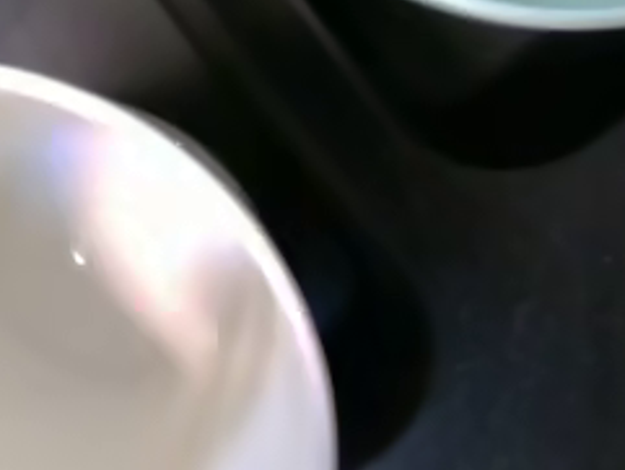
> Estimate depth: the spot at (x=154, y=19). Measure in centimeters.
15.8 cm
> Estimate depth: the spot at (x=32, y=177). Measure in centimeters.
15.2 cm
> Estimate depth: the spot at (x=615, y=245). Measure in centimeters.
17.6 cm
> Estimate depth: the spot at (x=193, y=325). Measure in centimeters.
16.1 cm
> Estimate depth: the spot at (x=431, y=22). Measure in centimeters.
16.1 cm
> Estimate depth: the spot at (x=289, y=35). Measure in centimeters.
16.1 cm
